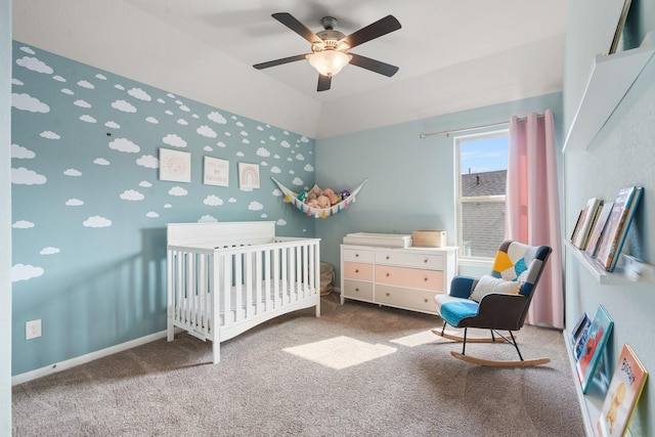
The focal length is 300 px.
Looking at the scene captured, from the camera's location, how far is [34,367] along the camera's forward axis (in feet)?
6.35

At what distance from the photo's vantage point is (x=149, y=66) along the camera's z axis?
2389 mm

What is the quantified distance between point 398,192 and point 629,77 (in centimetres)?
285

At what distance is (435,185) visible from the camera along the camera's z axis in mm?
3332

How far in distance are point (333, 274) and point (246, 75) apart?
2.60 m

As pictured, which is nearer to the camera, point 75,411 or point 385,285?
point 75,411

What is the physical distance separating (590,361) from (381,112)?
2.97 m

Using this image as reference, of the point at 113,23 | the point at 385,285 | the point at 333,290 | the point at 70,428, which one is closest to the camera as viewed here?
the point at 70,428

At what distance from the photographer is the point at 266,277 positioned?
8.23 feet

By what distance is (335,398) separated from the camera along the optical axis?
1.69m

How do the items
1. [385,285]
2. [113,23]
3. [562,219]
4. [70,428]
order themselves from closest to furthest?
[70,428]
[113,23]
[562,219]
[385,285]

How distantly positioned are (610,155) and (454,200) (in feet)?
7.20

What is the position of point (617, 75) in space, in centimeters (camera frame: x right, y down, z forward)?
(73, -36, 75)

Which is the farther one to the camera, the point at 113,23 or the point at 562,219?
the point at 562,219

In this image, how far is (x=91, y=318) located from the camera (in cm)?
219

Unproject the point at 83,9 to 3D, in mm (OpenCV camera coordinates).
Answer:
(-1577, -1349, 1929)

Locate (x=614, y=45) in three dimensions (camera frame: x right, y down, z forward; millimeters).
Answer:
(776, -467, 807)

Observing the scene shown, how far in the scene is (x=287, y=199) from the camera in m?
3.71

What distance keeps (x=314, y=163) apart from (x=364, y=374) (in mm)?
3017

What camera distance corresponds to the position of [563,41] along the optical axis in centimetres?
231

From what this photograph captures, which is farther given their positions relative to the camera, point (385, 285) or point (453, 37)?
point (385, 285)

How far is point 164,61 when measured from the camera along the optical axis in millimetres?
2418

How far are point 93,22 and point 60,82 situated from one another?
1.54 feet
